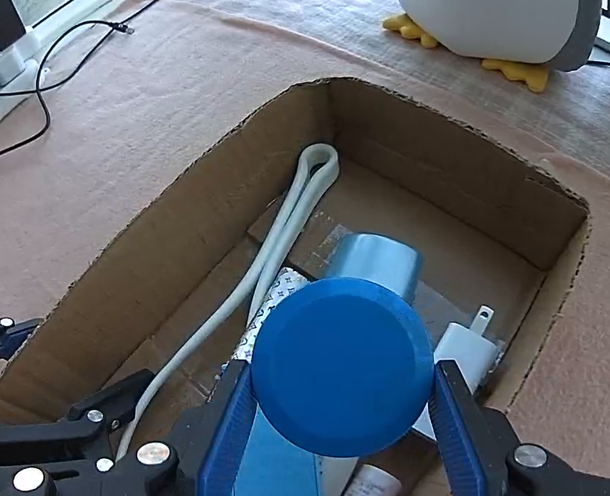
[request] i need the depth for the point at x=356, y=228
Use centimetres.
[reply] About 24.4cm.
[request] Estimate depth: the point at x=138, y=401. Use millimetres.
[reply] It's 191mm away.
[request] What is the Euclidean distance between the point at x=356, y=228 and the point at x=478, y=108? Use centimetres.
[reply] Roughly 14.0cm.
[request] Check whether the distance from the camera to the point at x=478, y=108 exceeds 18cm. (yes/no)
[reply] Yes
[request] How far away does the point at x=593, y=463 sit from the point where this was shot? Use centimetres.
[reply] Somewhere near 16.4cm.
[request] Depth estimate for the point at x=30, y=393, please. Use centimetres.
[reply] Somewhere near 17.8cm.
